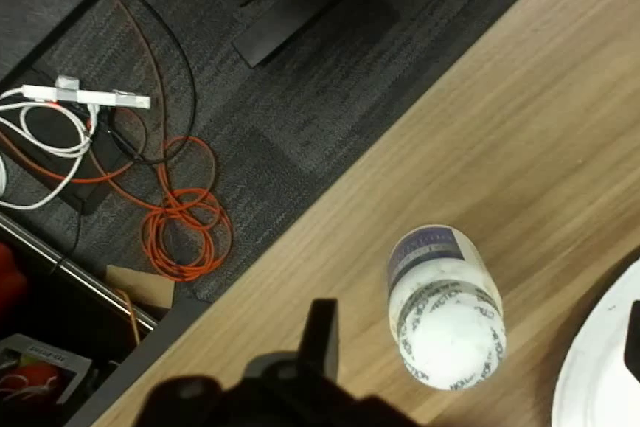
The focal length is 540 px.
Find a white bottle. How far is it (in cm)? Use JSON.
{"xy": [444, 300], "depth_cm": 19.2}
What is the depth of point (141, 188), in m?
1.35
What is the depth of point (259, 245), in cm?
138.7
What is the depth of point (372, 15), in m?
1.23
